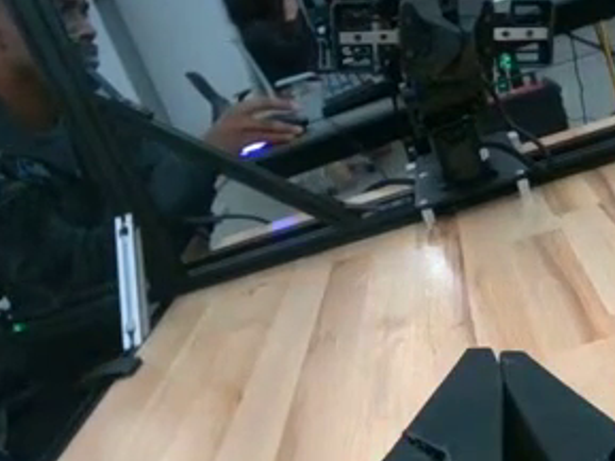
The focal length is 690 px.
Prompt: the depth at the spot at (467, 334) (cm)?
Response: 48.4 cm.

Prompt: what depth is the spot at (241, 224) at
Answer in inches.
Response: 37.3 in.

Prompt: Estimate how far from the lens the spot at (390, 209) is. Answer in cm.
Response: 75.7 cm.

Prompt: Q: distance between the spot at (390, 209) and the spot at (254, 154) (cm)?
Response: 43.6 cm.

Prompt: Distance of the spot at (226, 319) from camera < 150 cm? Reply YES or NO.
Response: YES.

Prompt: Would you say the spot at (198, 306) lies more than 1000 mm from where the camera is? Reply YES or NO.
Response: NO.

